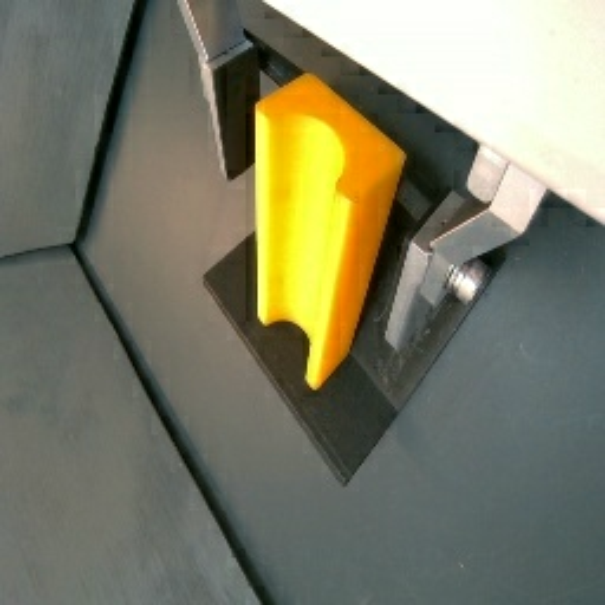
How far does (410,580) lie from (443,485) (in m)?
0.05

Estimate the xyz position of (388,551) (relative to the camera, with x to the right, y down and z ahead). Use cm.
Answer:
(5.3, 10.6, 20.8)

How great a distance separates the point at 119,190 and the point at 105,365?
114 mm

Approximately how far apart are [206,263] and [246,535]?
15.2 centimetres

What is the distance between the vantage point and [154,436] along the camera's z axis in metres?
0.29

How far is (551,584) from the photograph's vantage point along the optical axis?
16.6 cm

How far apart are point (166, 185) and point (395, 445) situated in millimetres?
217

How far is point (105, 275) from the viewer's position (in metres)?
0.34

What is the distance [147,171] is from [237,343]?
0.437 ft

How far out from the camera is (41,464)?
28.8 centimetres

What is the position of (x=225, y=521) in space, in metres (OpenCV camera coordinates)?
(-0.053, 0.124, 0.278)

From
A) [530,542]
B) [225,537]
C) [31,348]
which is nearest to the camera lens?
[530,542]

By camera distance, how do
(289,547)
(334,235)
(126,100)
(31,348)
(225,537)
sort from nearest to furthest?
(334,235), (289,547), (225,537), (126,100), (31,348)

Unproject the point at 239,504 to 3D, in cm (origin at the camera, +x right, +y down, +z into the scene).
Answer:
(-4.1, 11.1, 26.9)

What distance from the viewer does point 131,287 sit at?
12.60 inches

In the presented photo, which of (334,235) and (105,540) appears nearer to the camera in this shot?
(334,235)

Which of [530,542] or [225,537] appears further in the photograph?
[225,537]

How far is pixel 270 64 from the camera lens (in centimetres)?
15.2

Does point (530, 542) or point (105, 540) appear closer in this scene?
point (530, 542)

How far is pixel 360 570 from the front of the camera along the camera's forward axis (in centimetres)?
21.9

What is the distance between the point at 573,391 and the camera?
0.16 meters

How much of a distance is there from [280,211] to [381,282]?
0.07 meters

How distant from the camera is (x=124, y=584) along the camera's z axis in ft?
0.84
